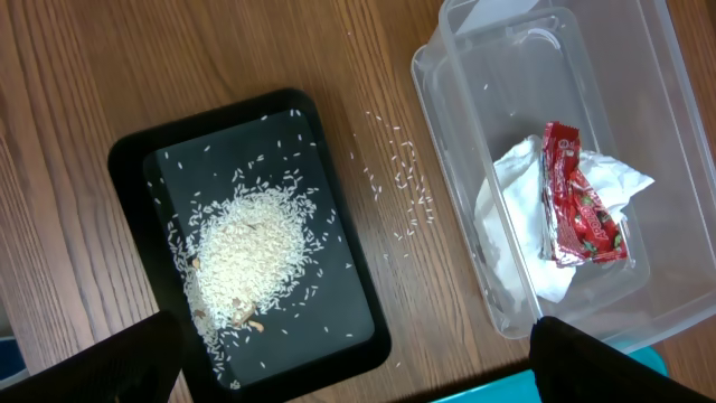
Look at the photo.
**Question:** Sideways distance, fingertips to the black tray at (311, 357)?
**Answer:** About 0.049 m to the left, I think.

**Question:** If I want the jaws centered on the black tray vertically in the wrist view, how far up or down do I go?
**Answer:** Offset is 0.231 m down.

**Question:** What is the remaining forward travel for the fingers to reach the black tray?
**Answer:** Roughly 0.191 m ahead of the tips.

